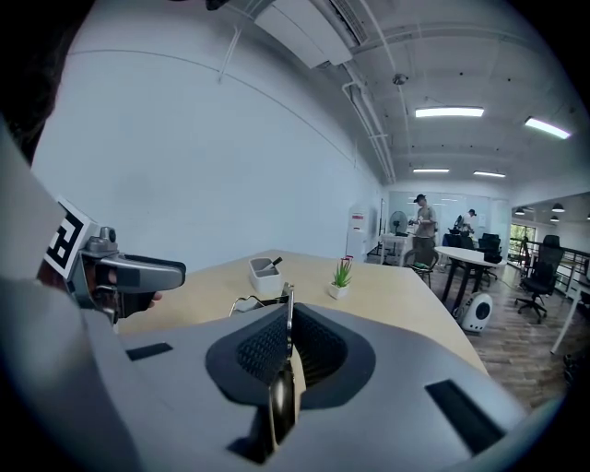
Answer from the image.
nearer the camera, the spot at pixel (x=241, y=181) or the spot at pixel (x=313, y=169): spot at pixel (x=241, y=181)
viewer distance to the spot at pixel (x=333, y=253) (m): 2.16
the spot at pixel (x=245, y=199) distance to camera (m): 0.97
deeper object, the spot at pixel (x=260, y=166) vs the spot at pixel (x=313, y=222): spot at pixel (x=313, y=222)
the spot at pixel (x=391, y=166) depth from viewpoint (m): 3.62
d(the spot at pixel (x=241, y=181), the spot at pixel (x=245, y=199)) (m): 0.14
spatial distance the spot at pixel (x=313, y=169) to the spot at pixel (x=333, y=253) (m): 1.29
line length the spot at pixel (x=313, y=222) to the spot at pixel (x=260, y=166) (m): 0.91
